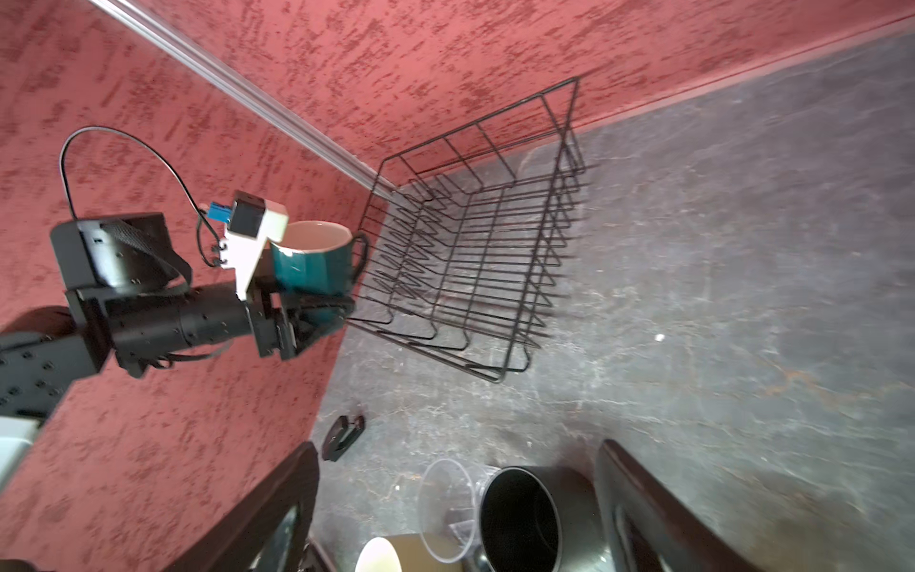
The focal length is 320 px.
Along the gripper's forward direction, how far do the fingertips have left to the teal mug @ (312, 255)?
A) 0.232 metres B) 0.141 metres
A) 0.232 metres
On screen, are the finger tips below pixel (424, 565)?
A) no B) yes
A) no
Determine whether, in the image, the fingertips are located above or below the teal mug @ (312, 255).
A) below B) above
A) below
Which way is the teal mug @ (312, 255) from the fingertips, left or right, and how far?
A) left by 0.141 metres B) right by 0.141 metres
A) left by 0.141 metres
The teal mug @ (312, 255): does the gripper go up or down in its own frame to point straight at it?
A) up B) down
B) down
